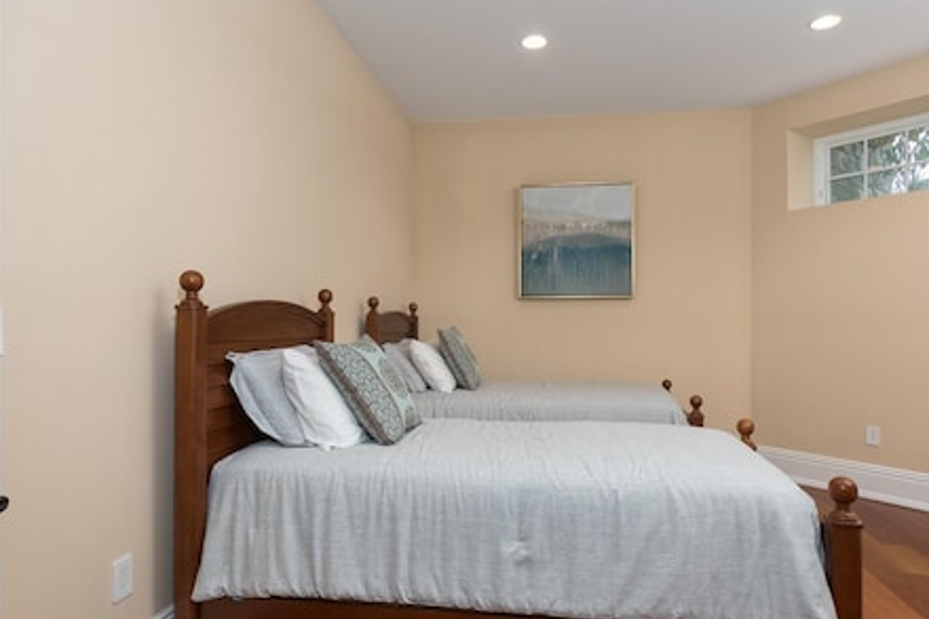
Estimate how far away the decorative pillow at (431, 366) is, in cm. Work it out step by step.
Edge pixels: (413, 339), (448, 393)
Real size ≈ 39.3 cm
Size in the image = √((448 − 413)² + (393 − 339)²) = 64 px
Focal length ≈ 550 px
Depth = focal length × real size ÷ size in the image = 550 × 39.3 ÷ 64 = 337.7 cm
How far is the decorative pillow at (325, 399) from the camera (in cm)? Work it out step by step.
Edge pixels: (286, 348), (343, 448)
Real size ≈ 38.8 cm
Size in the image = √((343 − 286)² + (448 − 348)²) = 115 px
Depth = focal length × real size ÷ size in the image = 550 × 38.8 ÷ 115 = 185.6 cm
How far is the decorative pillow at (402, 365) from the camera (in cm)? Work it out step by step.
Edge pixels: (389, 342), (419, 392)
Real size ≈ 34.8 cm
Size in the image = √((419 − 389)² + (392 − 342)²) = 58 px
Depth = focal length × real size ÷ size in the image = 550 × 34.8 ÷ 58 = 330.0 cm
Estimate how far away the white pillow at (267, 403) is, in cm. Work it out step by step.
Edge pixels: (258, 350), (284, 446)
Real size ≈ 32.8 cm
Size in the image = √((284 − 258)² + (446 − 350)²) = 99 px
Depth = focal length × real size ÷ size in the image = 550 × 32.8 ÷ 99 = 182.2 cm
